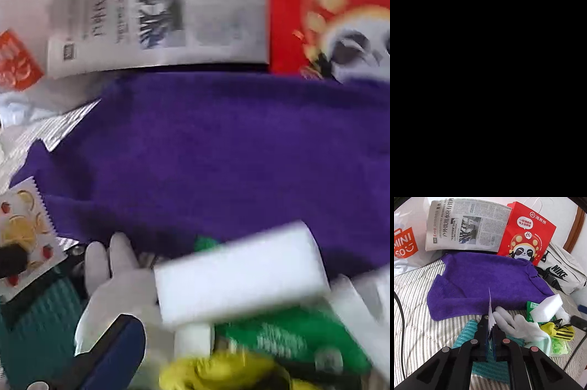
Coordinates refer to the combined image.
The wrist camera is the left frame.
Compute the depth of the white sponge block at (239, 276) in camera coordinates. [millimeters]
151 millimeters.
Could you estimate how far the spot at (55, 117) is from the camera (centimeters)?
46.8 centimeters.
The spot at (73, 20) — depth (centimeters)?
36.3 centimeters.
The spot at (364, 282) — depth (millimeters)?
167 millimeters.
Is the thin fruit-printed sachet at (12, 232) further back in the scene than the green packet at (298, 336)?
Yes.
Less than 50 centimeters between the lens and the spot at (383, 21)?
Yes.
